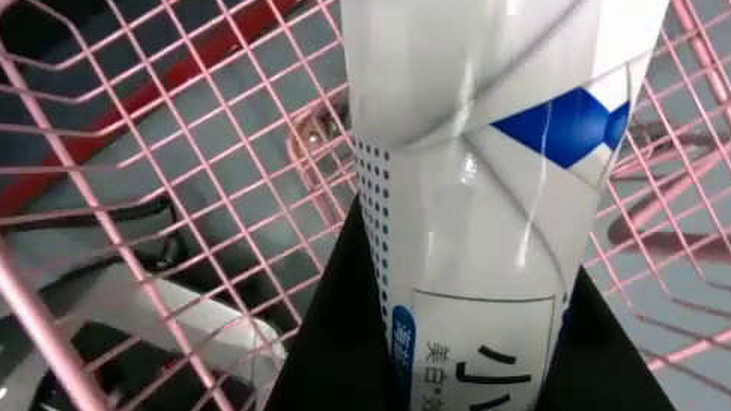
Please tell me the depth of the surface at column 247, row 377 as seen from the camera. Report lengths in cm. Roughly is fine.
I'd say 70 cm.
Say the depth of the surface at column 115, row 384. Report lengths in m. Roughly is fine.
Looks like 0.75 m.
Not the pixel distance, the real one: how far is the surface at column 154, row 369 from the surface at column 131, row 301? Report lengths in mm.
Estimated: 104 mm.
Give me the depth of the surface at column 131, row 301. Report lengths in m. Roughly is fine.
Its depth is about 0.71 m.
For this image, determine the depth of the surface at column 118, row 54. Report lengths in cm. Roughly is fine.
About 81 cm from the camera.
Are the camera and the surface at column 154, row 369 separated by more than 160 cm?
no
